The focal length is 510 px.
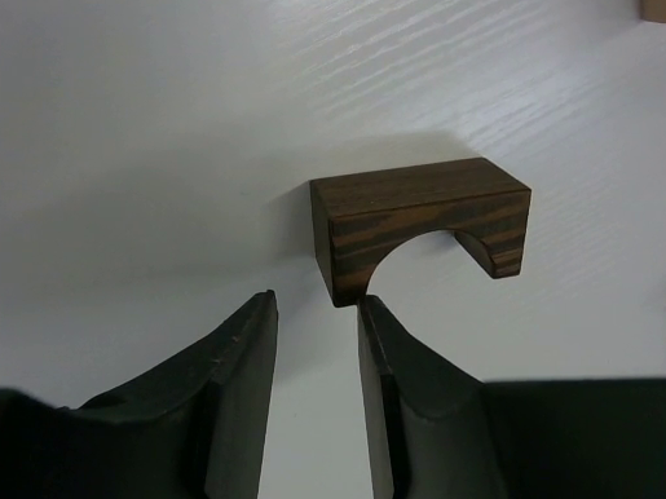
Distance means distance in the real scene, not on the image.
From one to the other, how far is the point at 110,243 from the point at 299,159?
0.062 metres

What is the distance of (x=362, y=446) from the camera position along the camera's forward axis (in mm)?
217

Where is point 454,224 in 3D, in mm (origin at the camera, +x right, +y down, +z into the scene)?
(34, -7, 142)

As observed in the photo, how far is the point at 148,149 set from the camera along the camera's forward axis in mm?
141

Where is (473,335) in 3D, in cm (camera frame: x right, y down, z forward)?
(5.6, 3.4, 20.1)

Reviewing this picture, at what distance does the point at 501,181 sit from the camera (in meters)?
0.146

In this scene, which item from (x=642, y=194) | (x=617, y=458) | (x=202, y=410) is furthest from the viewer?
(x=642, y=194)

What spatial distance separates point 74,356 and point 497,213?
0.141 metres

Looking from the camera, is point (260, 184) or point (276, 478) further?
point (276, 478)

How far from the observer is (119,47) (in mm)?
128

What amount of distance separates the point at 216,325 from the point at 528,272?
11.7 cm

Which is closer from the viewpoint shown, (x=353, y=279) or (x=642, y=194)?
(x=353, y=279)

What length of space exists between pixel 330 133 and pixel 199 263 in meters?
0.058

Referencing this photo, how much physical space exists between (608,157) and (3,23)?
186mm

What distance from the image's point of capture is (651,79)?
0.540 feet

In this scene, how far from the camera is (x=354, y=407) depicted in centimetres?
20.5

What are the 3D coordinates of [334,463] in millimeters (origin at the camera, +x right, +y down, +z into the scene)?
(1, 92, 219)

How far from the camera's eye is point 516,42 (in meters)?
0.149

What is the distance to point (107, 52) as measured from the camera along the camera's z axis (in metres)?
0.128

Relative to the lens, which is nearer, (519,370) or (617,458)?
(617,458)

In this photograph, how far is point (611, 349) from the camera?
223mm

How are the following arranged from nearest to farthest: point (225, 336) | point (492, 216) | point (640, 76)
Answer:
1. point (225, 336)
2. point (492, 216)
3. point (640, 76)

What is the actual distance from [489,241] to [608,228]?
0.242 feet
